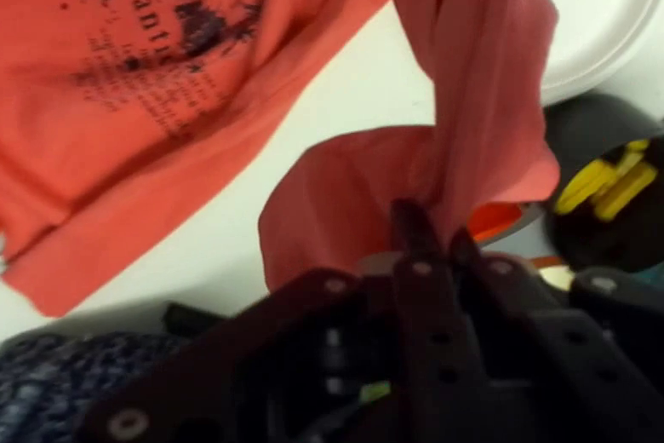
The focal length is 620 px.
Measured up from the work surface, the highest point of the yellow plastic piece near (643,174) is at 0.051 m.
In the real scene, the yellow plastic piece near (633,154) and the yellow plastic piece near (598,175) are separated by 0.029 m, point to point.
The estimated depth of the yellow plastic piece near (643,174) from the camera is 0.441 m.
